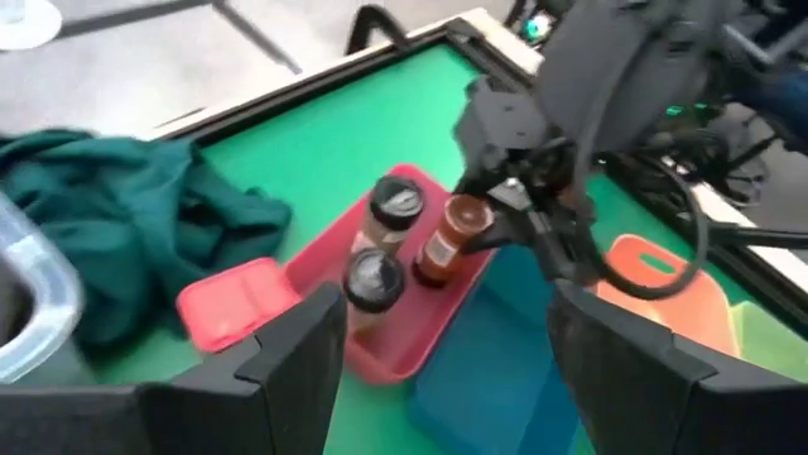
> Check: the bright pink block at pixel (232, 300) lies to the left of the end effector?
yes
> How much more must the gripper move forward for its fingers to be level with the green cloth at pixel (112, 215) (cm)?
18.8
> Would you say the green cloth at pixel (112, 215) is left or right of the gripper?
left
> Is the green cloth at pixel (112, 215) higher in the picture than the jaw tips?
yes
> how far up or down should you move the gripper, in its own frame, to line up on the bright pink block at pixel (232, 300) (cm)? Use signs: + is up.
-7.8
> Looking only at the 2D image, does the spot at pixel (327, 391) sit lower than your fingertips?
yes
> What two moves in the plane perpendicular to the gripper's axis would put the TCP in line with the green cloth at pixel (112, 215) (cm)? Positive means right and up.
-22.9, -3.6
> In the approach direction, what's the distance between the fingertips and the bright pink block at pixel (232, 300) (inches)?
5.5
